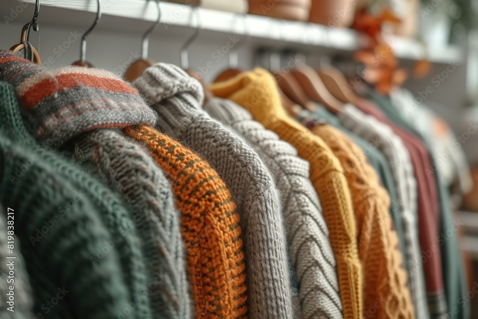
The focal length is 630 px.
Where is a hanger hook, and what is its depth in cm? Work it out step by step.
Pixel: (190, 41)
Edge pixels: (182, 68), (197, 6)
Apparent size = sqrt((197 - 182)**2 + (68 - 6)**2) = 64 px
Physical size ~ 10.6 cm
Distance from the camera = focal length * physical size / apparent size = 630 * 10.6 / 64 = 104.3 cm
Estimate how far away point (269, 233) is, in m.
0.735
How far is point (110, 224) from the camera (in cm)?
63.0
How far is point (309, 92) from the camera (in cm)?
109.4
